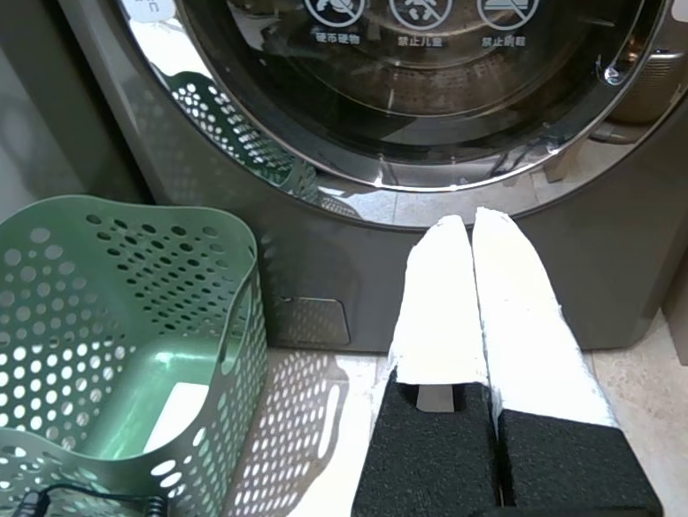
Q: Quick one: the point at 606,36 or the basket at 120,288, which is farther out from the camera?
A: The basket at 120,288.
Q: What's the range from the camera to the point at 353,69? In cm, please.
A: 53.4 centimeters.
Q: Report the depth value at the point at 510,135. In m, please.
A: 0.556 meters.
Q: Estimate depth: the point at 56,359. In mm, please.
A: 792 millimeters.
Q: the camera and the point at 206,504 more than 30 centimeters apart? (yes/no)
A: Yes.
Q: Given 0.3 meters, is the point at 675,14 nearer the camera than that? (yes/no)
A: No.
